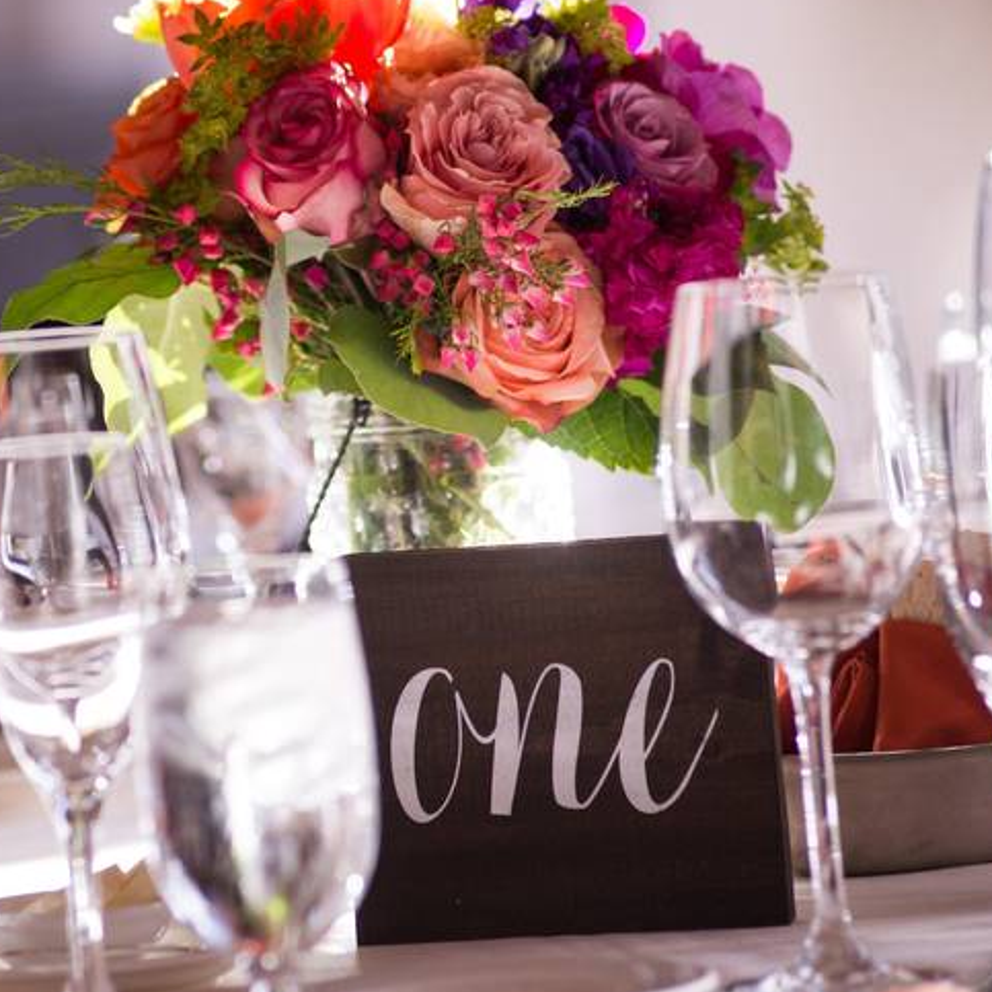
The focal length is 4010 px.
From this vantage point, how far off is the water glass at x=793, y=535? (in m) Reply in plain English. From the viewpoint of this photo, the water glass at x=793, y=535 is 1.17 m away.
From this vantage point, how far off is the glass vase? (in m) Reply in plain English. From the viewpoint of this photo, the glass vase is 1.39 m away.
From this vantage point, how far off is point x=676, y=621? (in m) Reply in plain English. From the viewpoint of this photo, point x=676, y=621 is 1.27 m away.
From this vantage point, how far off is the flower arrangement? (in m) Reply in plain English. From the viewpoint of this photo, the flower arrangement is 1.32 m away.
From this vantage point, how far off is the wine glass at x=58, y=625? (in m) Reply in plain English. From the viewpoint of this photo, the wine glass at x=58, y=625 is 1.15 m away.
